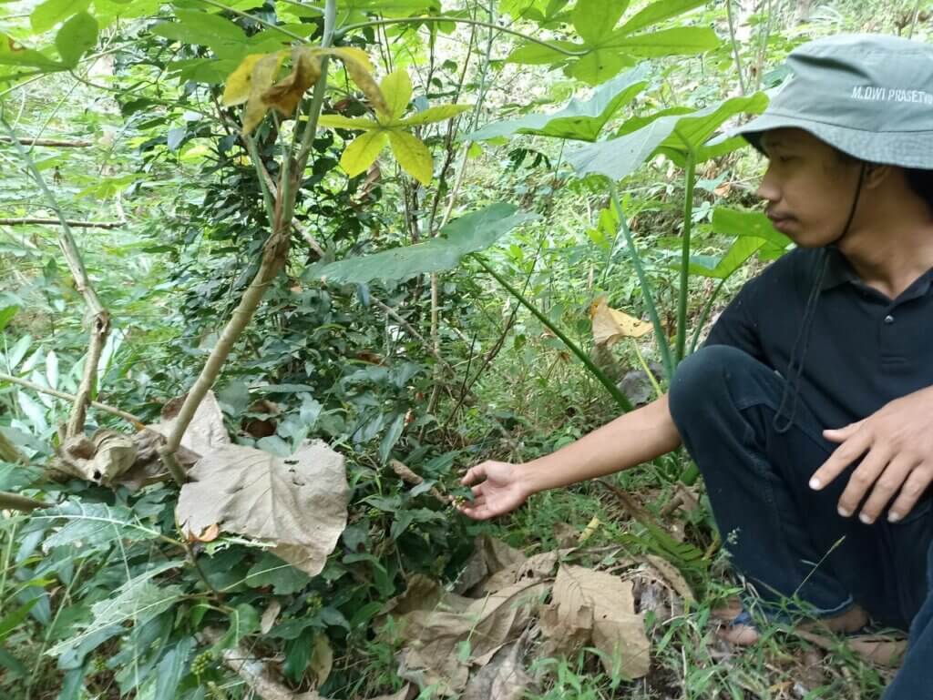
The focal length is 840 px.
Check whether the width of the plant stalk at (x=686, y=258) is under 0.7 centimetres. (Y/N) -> N.
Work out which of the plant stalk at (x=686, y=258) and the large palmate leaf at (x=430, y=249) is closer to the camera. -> large palmate leaf
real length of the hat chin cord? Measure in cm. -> 44
